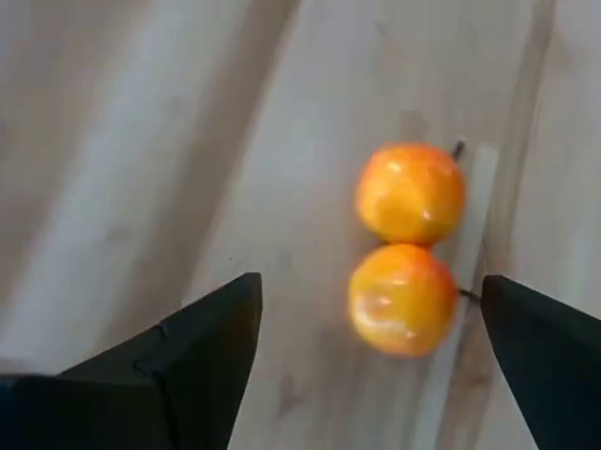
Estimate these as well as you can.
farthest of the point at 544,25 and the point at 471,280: point at 544,25
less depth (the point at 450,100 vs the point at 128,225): point at 128,225
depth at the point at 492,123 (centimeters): 14.9
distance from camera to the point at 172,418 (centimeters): 6.4
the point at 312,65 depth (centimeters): 14.2
